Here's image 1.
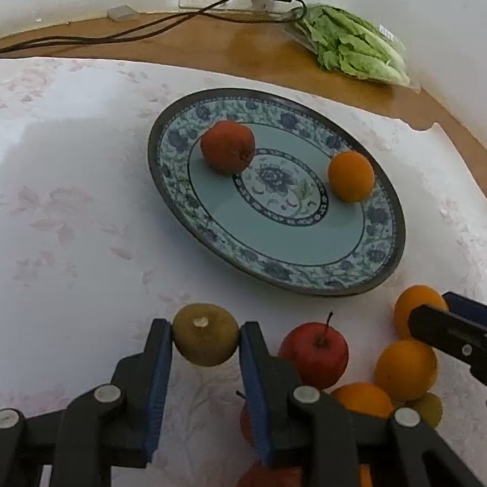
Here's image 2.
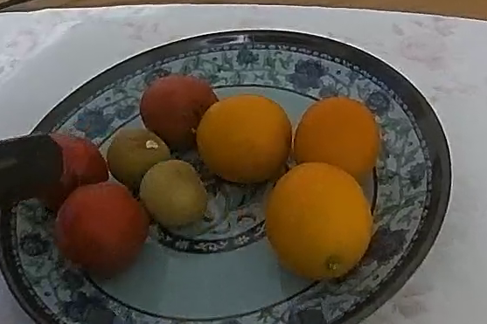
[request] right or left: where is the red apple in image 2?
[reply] left
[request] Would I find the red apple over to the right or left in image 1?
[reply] right
